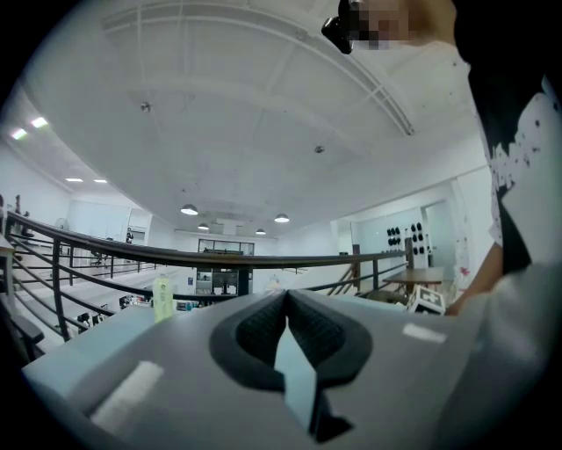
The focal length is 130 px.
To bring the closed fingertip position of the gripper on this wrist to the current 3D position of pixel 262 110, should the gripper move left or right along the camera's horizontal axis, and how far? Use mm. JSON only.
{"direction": "left", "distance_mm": 417}

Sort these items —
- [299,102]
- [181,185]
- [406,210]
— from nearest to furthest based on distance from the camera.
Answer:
[299,102]
[406,210]
[181,185]

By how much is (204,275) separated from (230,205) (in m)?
4.550

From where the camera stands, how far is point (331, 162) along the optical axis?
11.670ft

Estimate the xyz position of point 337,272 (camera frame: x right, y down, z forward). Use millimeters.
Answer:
(1505, 1333, 3449)

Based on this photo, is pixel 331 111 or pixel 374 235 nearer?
pixel 331 111

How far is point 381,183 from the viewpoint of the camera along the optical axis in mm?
2795

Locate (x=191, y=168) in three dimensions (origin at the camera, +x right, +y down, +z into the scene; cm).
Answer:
(-294.5, -180.4, 355.7)

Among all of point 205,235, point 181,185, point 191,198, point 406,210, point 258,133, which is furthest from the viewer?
point 205,235

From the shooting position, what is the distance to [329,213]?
172.25 inches

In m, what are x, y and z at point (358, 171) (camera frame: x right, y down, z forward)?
(2.121, -1.499, 3.327)

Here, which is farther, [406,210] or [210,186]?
[210,186]

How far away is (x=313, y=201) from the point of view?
197.88 inches

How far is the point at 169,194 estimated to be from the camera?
438.7cm

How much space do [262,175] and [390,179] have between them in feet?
12.131

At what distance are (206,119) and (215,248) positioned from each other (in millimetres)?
6247

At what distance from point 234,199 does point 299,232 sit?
341.2 centimetres

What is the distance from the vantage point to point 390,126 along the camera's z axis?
2067mm

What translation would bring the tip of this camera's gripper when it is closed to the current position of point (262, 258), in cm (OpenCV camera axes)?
(-13.1, 14.0, 61.8)

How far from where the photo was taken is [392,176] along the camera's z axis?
251.4 cm

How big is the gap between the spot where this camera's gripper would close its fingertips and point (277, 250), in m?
7.857

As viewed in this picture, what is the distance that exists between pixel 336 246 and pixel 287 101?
14.322 feet

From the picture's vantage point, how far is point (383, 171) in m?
2.722

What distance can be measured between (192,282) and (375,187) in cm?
931.3

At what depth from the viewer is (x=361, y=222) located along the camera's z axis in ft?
16.664

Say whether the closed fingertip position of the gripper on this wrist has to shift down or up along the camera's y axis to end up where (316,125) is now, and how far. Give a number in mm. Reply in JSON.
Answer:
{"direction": "up", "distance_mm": 2195}
